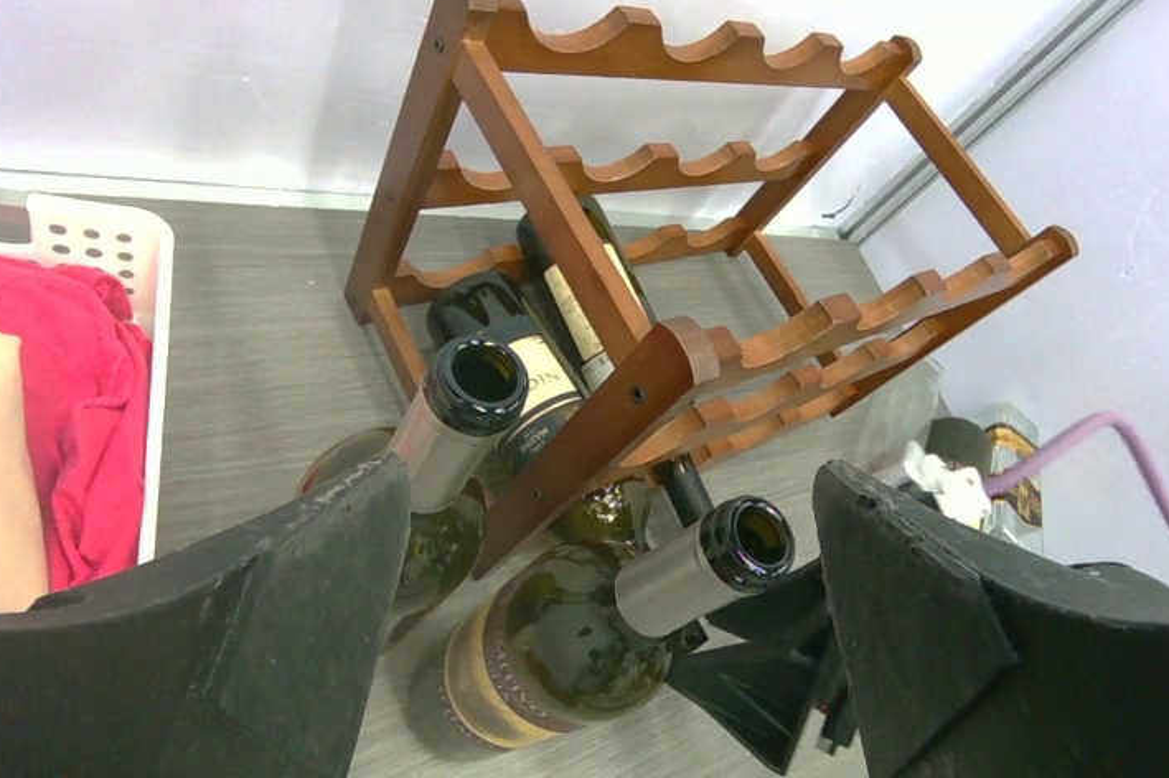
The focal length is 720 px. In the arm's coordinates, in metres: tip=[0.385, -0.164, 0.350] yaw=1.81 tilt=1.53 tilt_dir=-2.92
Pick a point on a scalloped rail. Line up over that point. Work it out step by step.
Scalloped rail: at (619, 48)
Going straight down, the gripper lands at: (338, 750)
Error right in the image ~ 0.035 m
Error up in the image ~ 0.321 m
Image right, in the arm's axes = (cos(yaw), sin(yaw)) = (cos(1.81), sin(1.81)) = (-0.237, 0.972)
Image up, in the arm's axes = (-sin(yaw), cos(yaw)) = (-0.972, -0.237)
Move = error right * image right + error up * image up = 0.035 * (-0.237, 0.972) + 0.321 * (-0.972, -0.237) = (-0.320, -0.042) m
New position = tip + move = (0.385, -0.164) + (-0.320, -0.042) = (0.065, -0.206) m
Length of the move = sqrt((-0.320)**2 + (-0.042)**2) = 0.323 m
Lined up already (within 0.02 m)? 0.323 >= 0.02, so no
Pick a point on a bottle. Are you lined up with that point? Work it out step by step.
Bottle: at (551, 663)
Going straight down, the gripper lands at: (338, 750)
Error right in the image ~ 0.046 m
Error up in the image ~ 0.004 m
Image right, in the arm's axes = (cos(yaw), sin(yaw)) = (cos(1.81), sin(1.81)) = (-0.237, 0.972)
Image up, in the arm's axes = (-sin(yaw), cos(yaw)) = (-0.972, -0.237)
Move = error right * image right + error up * image up = 0.046 * (-0.237, 0.972) + 0.004 * (-0.972, -0.237) = (-0.015, 0.044) m
New position = tip + move = (0.385, -0.164) + (-0.015, 0.044) = (0.370, -0.120) m
Length of the move = sqrt((-0.015)**2 + 0.044**2) = 0.046 m
Lined up (within 0.02 m)? 0.046 >= 0.02, so no
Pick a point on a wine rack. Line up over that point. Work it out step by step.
Wine rack: at (658, 414)
Going straight down, the gripper lands at: (338, 750)
Error right in the image ~ 0.065 m
Error up in the image ~ 0.091 m
Image right, in the arm's axes = (cos(yaw), sin(yaw)) = (cos(1.81), sin(1.81)) = (-0.237, 0.972)
Image up, in the arm's axes = (-sin(yaw), cos(yaw)) = (-0.972, -0.237)
Move = error right * image right + error up * image up = 0.065 * (-0.237, 0.972) + 0.091 * (-0.972, -0.237) = (-0.104, 0.042) m
New position = tip + move = (0.385, -0.164) + (-0.104, 0.042) = (0.281, -0.122) m
Length of the move = sqrt((-0.104)**2 + 0.042**2) = 0.112 m
Lined up already (within 0.02 m)? 0.112 >= 0.02, so no
